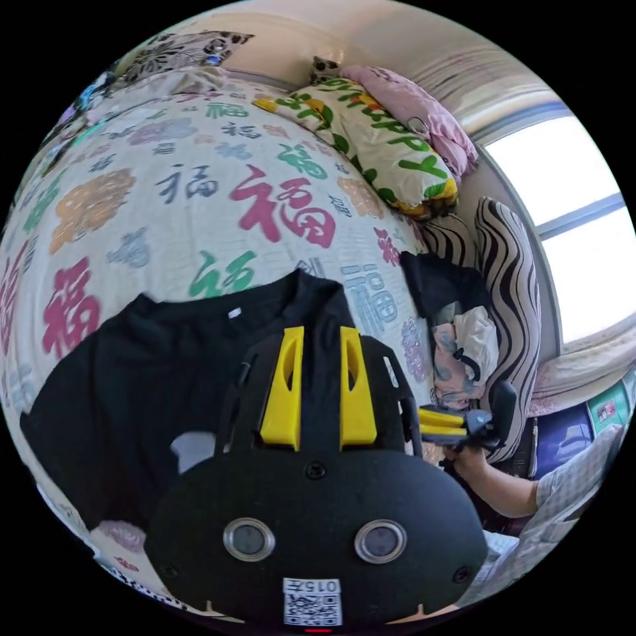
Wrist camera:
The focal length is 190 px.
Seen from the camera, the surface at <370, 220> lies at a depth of 19.4 inches.
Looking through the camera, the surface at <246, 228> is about 10.6 inches away.
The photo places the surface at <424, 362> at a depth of 18.5 inches.
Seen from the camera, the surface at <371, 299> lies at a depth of 15.3 inches.
